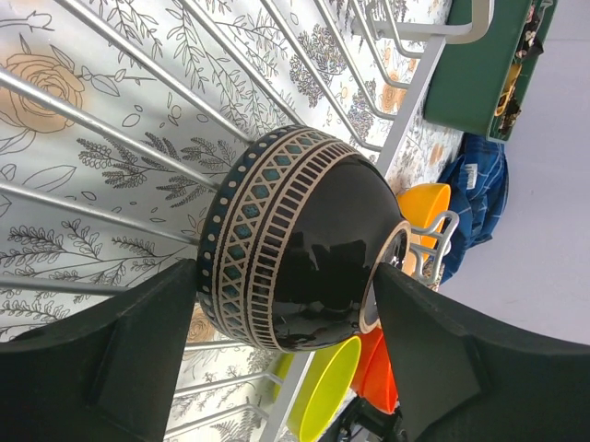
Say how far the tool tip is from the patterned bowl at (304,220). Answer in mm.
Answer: 33
